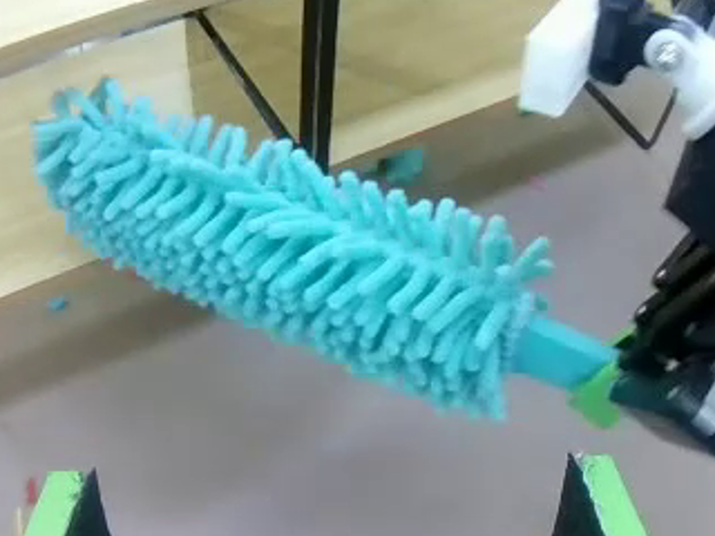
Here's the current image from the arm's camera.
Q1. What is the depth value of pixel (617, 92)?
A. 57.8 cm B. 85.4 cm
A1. B

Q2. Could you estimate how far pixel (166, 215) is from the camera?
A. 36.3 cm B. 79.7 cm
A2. A

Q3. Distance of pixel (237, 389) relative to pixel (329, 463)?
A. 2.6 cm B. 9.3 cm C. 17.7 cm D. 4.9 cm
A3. B

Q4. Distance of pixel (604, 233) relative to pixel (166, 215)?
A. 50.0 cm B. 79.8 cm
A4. A

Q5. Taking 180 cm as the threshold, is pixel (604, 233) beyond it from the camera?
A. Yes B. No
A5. B

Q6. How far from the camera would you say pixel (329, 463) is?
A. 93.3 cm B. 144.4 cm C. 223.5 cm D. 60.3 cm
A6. D

